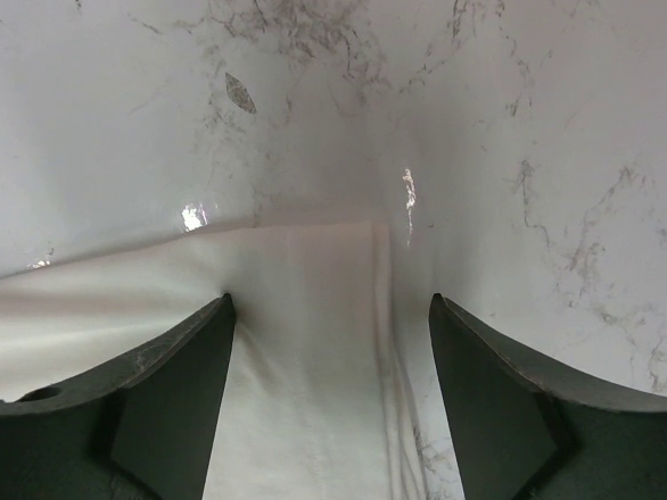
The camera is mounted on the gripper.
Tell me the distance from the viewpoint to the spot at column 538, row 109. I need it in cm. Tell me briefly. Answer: Its depth is about 13.2 centimetres.
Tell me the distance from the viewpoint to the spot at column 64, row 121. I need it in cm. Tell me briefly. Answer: Its depth is about 13.9 centimetres.
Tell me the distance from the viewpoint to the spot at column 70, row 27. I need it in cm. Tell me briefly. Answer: Its depth is about 13.1 centimetres.
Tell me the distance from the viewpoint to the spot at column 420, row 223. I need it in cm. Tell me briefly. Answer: Its depth is about 14.4 centimetres.
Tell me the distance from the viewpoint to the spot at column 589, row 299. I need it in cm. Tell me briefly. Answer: Its depth is about 14.9 centimetres.
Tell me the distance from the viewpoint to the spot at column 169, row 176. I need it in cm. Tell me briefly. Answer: Its depth is about 14.2 centimetres.
